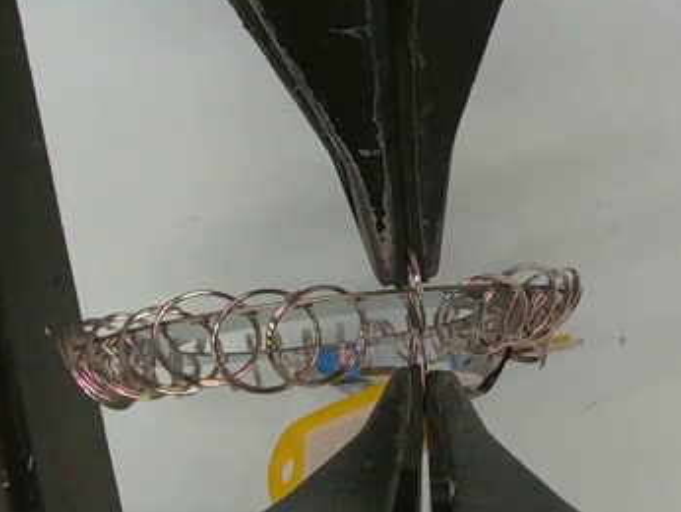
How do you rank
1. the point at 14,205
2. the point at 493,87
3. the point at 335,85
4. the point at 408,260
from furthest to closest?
the point at 493,87 → the point at 14,205 → the point at 408,260 → the point at 335,85

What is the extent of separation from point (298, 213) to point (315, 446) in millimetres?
210

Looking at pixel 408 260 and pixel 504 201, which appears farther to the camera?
pixel 504 201

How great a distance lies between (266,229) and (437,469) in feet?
0.929

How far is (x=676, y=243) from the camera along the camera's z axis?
38.6 centimetres

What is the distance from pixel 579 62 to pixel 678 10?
71 mm

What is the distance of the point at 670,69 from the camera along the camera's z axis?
1.337 feet

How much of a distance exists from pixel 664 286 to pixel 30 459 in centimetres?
31.1

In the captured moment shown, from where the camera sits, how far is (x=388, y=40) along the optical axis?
11.8 centimetres

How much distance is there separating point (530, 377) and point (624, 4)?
213 millimetres

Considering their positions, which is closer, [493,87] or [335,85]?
[335,85]

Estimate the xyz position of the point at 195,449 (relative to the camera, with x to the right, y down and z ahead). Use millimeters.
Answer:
(-63, 86, 346)

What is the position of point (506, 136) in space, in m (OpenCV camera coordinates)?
(0.085, -0.061, 0.390)

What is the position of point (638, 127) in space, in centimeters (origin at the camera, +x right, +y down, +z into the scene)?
(15.9, -6.9, 39.8)

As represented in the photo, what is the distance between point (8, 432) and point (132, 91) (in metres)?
0.163

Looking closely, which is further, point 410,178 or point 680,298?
point 680,298

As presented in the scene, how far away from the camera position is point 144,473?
0.342 m

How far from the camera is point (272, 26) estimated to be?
11.0cm

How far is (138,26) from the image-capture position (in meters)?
0.385

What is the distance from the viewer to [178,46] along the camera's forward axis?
0.385 m

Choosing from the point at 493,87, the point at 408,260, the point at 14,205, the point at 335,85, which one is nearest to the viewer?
the point at 335,85

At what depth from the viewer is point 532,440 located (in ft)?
1.176

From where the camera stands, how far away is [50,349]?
13.96 inches
